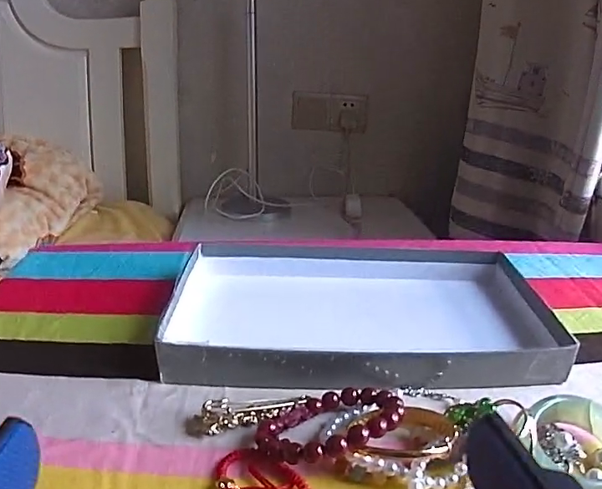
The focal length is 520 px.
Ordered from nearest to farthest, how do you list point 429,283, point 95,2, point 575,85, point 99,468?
point 99,468, point 429,283, point 575,85, point 95,2

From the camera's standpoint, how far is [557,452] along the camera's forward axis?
0.257 m

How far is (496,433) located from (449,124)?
1205mm

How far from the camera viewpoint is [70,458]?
0.822 feet

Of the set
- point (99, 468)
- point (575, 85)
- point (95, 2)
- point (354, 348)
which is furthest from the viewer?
point (95, 2)

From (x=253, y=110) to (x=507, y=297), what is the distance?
0.765 m

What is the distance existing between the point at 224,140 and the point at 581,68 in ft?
2.555

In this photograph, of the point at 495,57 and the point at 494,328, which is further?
the point at 495,57

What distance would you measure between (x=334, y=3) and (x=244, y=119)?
1.116ft

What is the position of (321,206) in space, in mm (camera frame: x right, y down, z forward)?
(46, -86, 1153)

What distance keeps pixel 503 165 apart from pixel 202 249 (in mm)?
662

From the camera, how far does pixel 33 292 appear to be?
43.1 centimetres

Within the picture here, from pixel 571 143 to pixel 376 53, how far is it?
506mm

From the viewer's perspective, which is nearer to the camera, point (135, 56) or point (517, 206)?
point (517, 206)

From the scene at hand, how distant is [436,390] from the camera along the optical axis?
32.7 centimetres

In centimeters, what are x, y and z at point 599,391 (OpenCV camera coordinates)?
(22.2, 10.3, 32.3)

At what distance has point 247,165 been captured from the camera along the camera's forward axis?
119.1 cm

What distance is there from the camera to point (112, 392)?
31.1 centimetres

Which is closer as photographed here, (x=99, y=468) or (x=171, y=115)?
(x=99, y=468)

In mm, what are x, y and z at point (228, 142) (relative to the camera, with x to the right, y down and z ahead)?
(-164, -237, 1170)

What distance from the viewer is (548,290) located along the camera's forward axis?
0.478m

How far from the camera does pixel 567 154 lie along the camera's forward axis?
0.838 m

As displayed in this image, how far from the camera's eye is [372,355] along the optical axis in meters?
0.315
